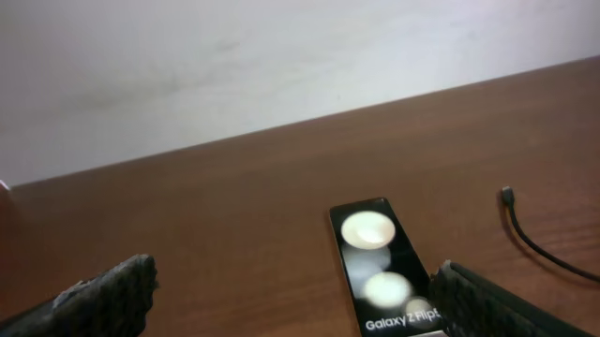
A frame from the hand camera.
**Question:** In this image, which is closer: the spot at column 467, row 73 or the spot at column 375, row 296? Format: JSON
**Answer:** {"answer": "spot at column 375, row 296"}

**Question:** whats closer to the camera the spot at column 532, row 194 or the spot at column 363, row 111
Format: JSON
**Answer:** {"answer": "spot at column 532, row 194"}

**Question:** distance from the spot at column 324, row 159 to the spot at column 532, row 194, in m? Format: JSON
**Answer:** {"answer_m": 0.268}

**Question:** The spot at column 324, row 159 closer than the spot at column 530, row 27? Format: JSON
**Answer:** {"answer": true}

